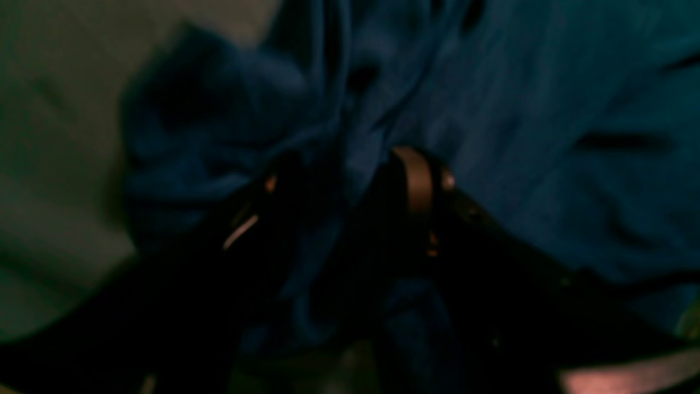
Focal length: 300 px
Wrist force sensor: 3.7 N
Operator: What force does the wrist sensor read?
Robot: The wrist force sensor reads 3.7 N.
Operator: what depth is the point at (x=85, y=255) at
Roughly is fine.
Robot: 0.13 m
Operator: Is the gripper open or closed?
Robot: The gripper is open.
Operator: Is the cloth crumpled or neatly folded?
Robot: The cloth is crumpled.
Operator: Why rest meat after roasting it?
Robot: Resting lets the juices settle back into the meat, so less is lost when it's cut.
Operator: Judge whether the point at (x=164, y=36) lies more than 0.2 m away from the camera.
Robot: no
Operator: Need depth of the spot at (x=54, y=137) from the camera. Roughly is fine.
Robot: 0.13 m
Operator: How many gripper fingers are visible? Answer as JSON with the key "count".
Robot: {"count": 2}
